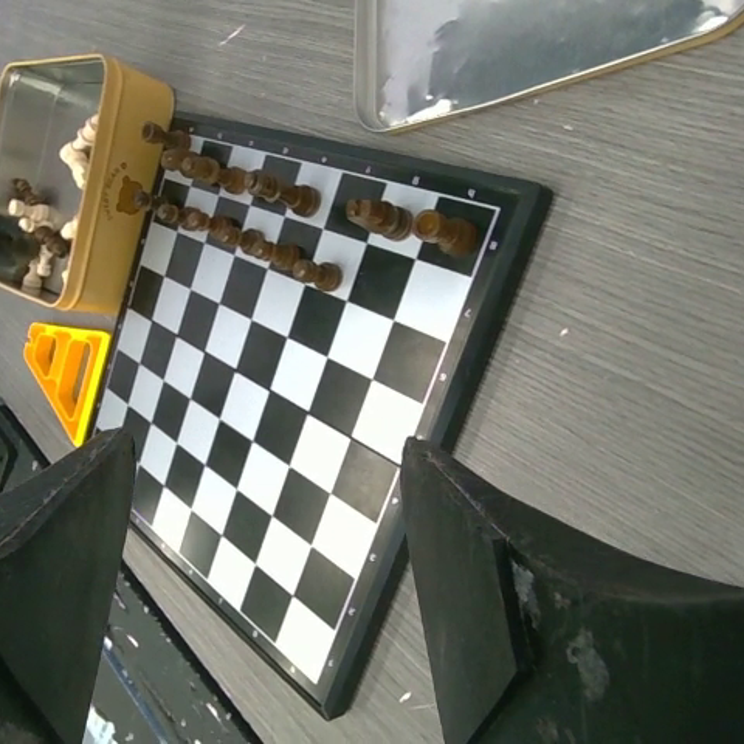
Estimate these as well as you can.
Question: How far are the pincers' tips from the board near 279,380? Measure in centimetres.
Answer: My estimate: 23.4 centimetres.

